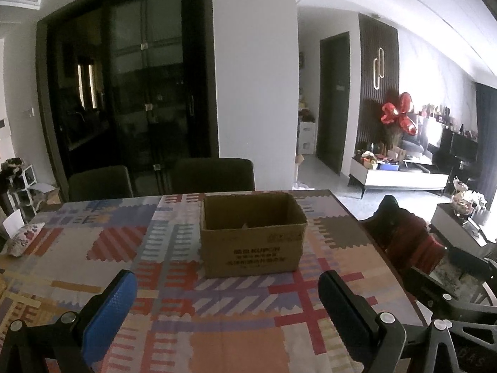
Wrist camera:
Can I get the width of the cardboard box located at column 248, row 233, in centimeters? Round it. 22 cm
